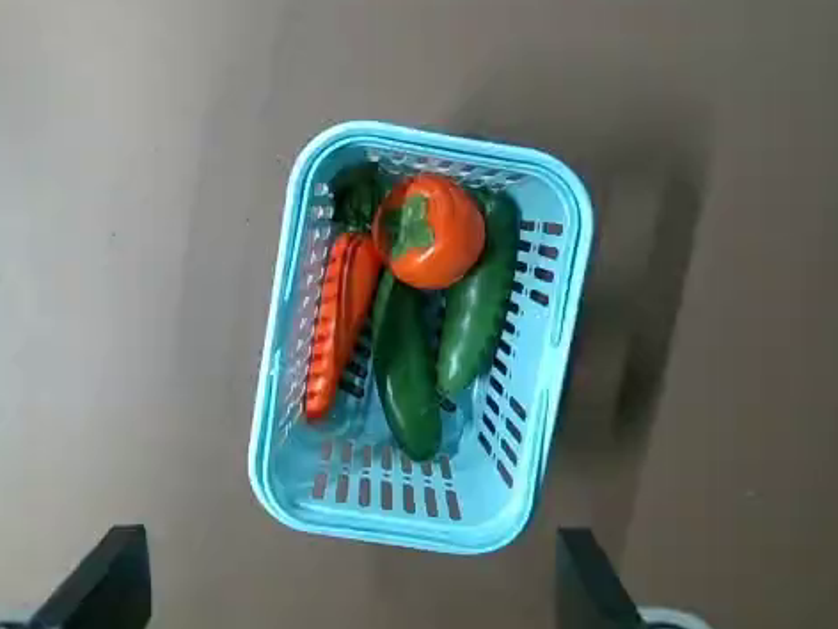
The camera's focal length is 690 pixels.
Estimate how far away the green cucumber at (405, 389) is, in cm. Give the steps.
Actual size: about 15.5 cm
Opposite edges: (392, 273), (414, 459)
Size in pixels = sqrt((414 - 392)^2 + (459 - 273)^2) = 187 px
Distance = focal length * actual size / size in pixels = 690 * 15.5 / 187 = 57.2 cm
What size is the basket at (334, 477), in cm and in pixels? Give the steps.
Actual size: about 27.2 cm
Opposite edges: (385, 542), (452, 138)
Size in pixels = sqrt((452 - 385)^2 + (542 - 138)^2) = 410 px
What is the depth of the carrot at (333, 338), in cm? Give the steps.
Actual size: about 16.8 cm
Opposite edges: (312, 421), (362, 233)
Size in pixels = sqrt((362 - 312)^2 + (421 - 233)^2) = 195 px
Distance = focal length * actual size / size in pixels = 690 * 16.8 / 195 = 59.4 cm
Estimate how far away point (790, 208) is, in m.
0.601
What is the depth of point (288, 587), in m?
0.633
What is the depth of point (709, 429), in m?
0.626
